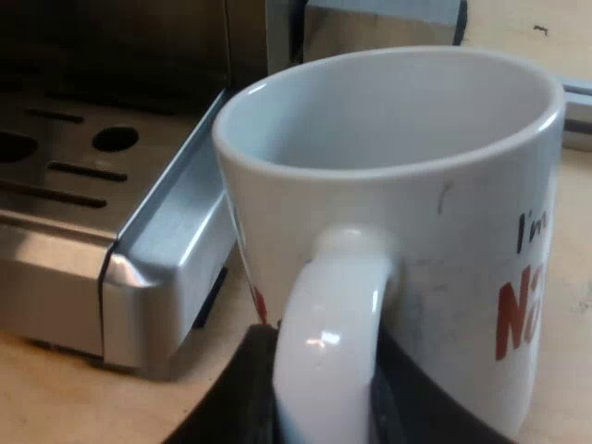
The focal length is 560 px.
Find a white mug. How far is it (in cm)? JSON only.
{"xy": [389, 173], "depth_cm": 10.1}
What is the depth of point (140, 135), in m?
0.244
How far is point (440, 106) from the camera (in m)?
0.157
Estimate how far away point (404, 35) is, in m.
0.281
